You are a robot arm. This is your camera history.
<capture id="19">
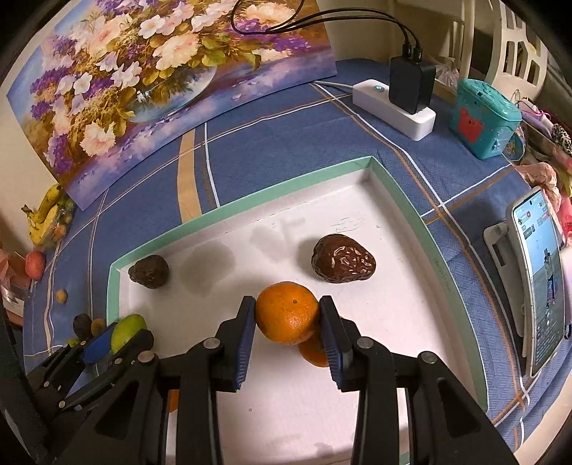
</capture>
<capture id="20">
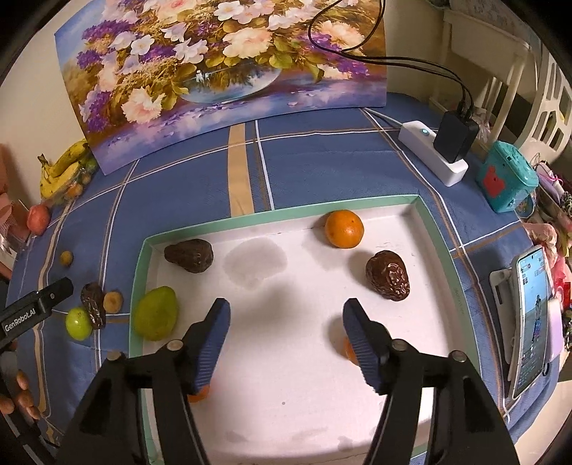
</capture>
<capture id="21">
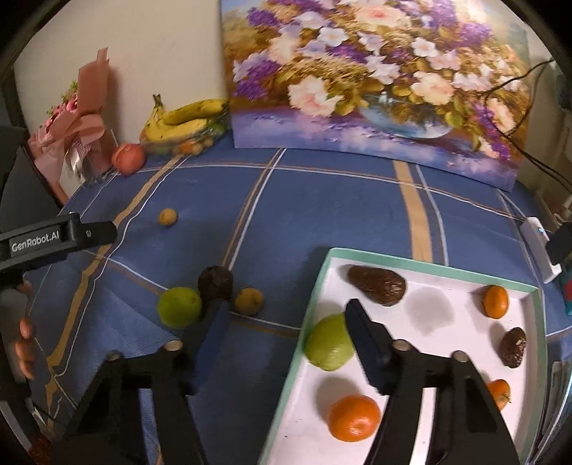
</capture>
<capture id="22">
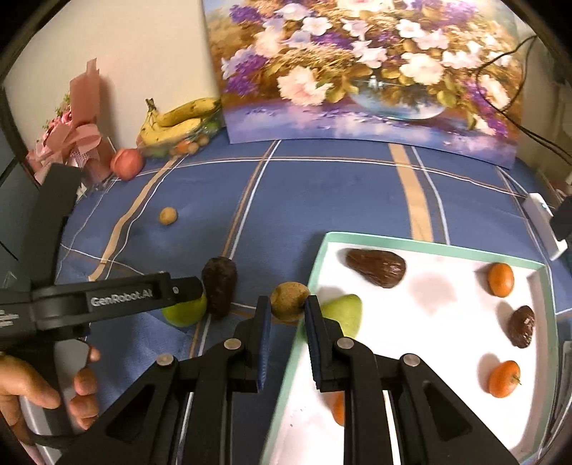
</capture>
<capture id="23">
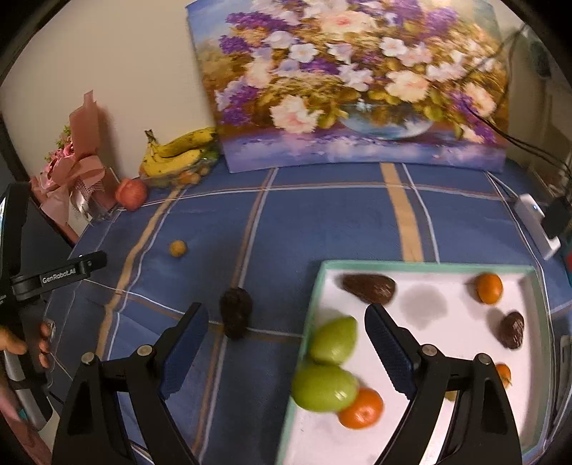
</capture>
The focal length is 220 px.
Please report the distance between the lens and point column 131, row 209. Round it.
43 centimeters
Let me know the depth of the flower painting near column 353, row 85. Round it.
27 centimeters
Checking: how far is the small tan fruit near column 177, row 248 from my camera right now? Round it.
30 centimeters
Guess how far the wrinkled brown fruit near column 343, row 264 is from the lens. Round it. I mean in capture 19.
14 centimeters
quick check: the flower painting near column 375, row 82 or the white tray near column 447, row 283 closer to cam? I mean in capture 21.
The white tray
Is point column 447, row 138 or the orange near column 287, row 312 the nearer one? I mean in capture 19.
The orange near column 287, row 312
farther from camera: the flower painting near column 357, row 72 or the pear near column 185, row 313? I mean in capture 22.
The flower painting
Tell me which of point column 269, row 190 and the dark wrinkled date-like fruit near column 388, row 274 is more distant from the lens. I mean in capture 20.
Point column 269, row 190
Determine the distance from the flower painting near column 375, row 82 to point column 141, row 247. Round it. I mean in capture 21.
42 centimeters
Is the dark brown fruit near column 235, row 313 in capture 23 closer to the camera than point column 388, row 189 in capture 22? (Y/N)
Y
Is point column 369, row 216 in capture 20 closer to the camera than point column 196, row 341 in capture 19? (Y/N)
N
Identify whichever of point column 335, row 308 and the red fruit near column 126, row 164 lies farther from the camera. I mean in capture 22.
The red fruit near column 126, row 164
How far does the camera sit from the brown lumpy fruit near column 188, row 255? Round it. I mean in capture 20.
19 centimeters
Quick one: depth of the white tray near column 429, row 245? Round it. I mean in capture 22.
17 centimeters
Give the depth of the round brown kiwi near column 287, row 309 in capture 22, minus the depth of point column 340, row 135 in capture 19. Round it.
-11 centimeters
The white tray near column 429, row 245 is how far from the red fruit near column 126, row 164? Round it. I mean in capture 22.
56 centimeters
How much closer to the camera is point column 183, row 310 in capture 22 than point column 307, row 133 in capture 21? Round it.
17 centimeters
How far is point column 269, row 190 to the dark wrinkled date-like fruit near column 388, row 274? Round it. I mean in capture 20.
15 centimeters
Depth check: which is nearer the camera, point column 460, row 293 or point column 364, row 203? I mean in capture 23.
Point column 460, row 293
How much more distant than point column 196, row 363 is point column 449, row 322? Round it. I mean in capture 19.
6 centimeters
